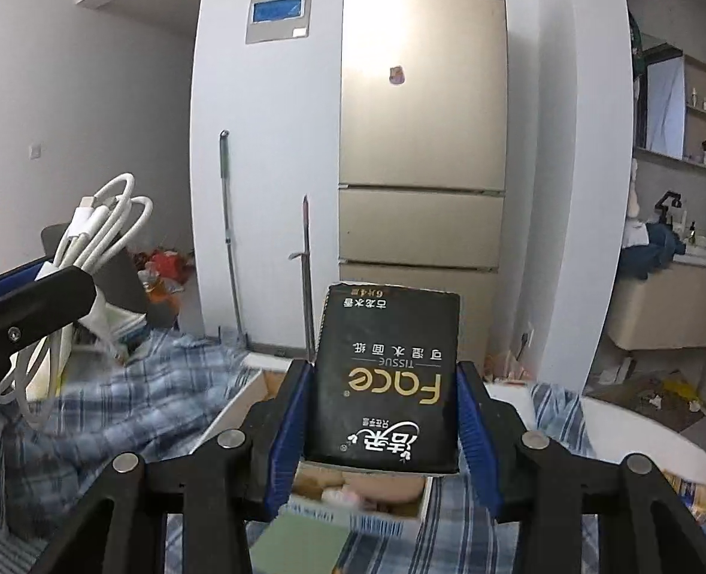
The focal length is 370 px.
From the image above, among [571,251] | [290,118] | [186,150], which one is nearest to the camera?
[571,251]

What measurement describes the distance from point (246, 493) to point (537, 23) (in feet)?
6.184

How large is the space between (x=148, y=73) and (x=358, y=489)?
3623 mm

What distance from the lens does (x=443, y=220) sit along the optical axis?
1.105 meters

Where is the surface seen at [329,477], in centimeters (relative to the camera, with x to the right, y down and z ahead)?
(-2.7, 19.2, 33.6)

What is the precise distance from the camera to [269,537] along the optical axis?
25.9 cm

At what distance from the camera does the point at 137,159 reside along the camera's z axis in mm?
2725

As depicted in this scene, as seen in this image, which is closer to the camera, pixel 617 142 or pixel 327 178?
pixel 617 142

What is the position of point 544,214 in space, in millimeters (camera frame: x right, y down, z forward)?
(776, -293, 1332)

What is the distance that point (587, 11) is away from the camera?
808 mm

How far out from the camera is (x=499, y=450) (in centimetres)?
7.4

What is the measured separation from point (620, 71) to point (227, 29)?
1771 millimetres

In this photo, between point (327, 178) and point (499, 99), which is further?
point (327, 178)

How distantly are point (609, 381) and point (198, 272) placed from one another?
2358 millimetres

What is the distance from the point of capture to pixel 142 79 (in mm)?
2525

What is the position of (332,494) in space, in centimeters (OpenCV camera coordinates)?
(-2.3, 20.1, 31.8)

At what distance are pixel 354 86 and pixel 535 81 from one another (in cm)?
91.7

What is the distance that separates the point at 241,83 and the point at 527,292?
1681mm

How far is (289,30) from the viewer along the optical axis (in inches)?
55.68

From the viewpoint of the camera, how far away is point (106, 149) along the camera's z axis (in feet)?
7.752

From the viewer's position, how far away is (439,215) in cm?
110.1

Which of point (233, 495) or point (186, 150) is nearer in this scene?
point (233, 495)

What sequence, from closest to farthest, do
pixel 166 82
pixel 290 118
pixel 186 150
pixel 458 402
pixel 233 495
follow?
pixel 233 495 → pixel 458 402 → pixel 290 118 → pixel 166 82 → pixel 186 150
